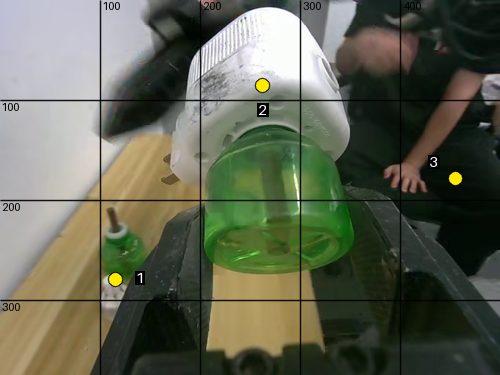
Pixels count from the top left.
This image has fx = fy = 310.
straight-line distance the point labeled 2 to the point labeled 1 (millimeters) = 260
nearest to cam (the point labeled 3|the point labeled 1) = point labeled 1
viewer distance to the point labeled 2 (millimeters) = 87
